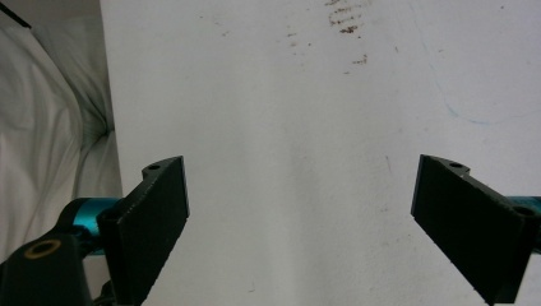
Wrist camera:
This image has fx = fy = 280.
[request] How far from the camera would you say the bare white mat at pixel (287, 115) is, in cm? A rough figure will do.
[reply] Around 25 cm.
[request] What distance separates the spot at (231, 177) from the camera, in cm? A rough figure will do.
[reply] Around 25 cm.
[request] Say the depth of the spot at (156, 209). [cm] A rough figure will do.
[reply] Around 8 cm.
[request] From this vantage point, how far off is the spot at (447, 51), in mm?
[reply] Around 252 mm.
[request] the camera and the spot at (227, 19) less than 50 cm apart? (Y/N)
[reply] Y.
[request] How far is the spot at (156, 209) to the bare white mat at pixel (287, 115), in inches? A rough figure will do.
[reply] Around 7 in.
